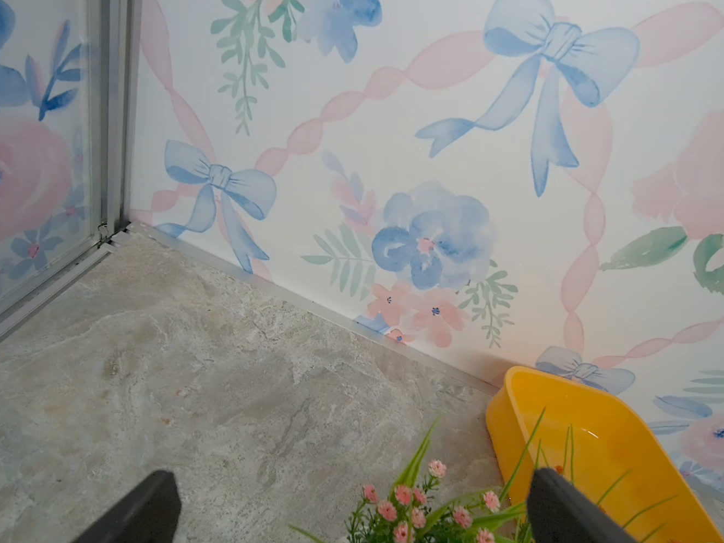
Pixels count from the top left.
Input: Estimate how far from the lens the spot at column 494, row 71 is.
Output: 363 millimetres
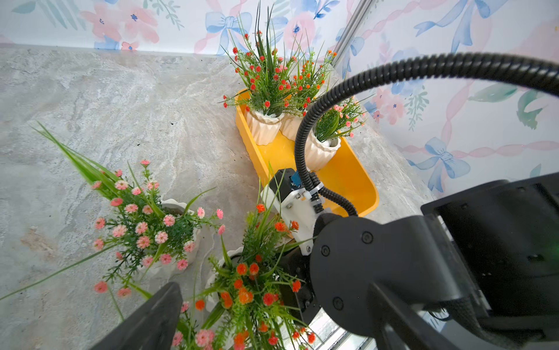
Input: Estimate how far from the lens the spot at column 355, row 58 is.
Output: 816 millimetres
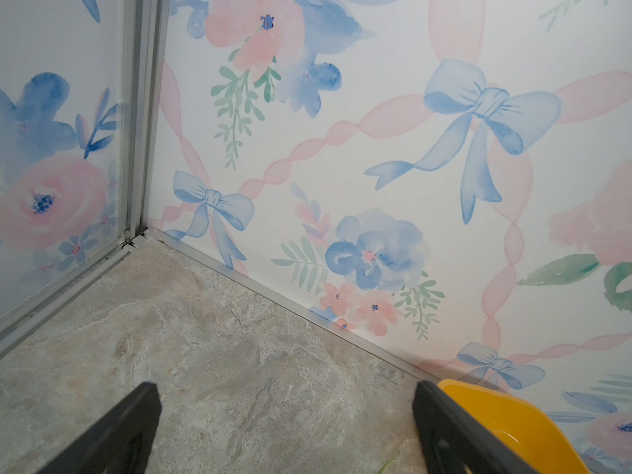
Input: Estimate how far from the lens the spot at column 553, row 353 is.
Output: 473 millimetres
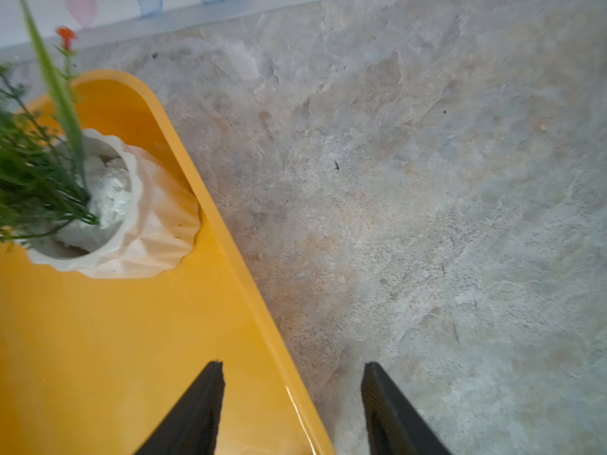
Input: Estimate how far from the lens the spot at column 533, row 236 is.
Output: 214 millimetres
